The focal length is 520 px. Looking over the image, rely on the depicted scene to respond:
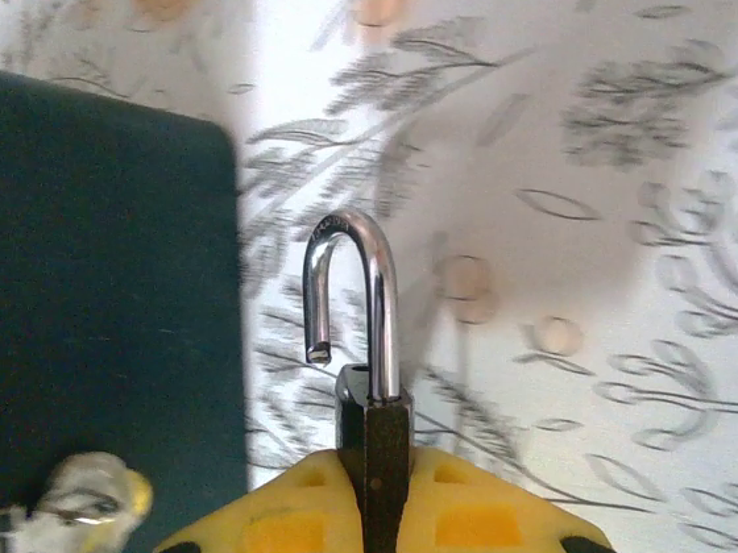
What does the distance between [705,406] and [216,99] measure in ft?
0.420

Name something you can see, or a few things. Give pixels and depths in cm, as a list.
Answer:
- flowered counter (606, 170): 8.5 cm
- silvery shackle (349, 282): 11.5 cm
- blue tin (79, 302): 9.8 cm
- padlock (372, 433): 8.3 cm

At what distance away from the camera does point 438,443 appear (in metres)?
0.104

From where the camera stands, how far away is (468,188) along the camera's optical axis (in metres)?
0.098

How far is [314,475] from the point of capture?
0.082m

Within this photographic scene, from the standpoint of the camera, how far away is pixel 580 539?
0.062 metres

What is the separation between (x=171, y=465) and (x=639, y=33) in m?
0.124

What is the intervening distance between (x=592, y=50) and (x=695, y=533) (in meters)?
0.080

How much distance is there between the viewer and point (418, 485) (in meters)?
0.078

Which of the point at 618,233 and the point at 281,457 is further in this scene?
the point at 281,457

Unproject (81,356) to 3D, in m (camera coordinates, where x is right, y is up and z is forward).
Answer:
(-0.055, -0.015, 0.098)

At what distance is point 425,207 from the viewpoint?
104mm

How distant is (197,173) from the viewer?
12.2cm

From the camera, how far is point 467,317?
99 mm

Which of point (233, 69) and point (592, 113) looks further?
point (233, 69)

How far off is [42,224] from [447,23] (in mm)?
84

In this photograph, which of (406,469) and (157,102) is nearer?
(406,469)

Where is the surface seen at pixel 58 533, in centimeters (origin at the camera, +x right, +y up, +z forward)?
(-5.7, -4.8, 9.3)
